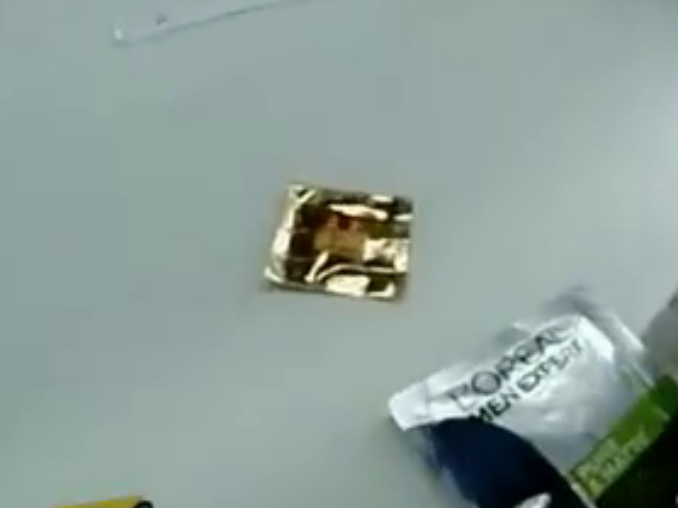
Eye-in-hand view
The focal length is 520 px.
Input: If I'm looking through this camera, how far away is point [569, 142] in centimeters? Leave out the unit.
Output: 30.6
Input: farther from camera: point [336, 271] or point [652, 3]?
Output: point [652, 3]
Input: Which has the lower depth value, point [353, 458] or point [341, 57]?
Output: point [353, 458]
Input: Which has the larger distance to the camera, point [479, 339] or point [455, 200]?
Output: point [455, 200]
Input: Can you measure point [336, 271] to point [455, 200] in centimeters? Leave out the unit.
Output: 7.8
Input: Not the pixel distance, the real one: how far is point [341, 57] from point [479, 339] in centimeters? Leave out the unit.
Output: 23.2
